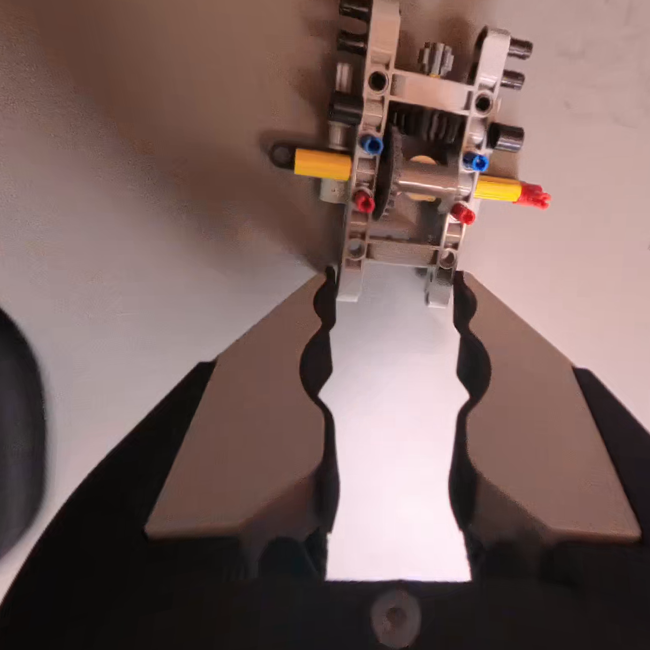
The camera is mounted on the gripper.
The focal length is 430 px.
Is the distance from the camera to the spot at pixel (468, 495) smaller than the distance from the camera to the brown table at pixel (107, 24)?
yes
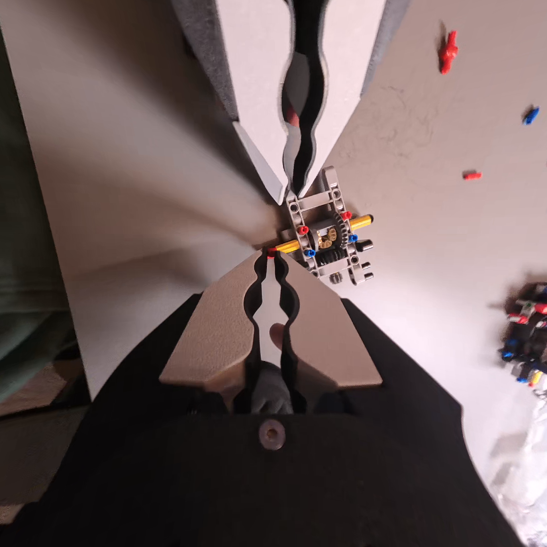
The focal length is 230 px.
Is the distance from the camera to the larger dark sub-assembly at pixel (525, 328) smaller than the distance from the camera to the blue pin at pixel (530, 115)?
no
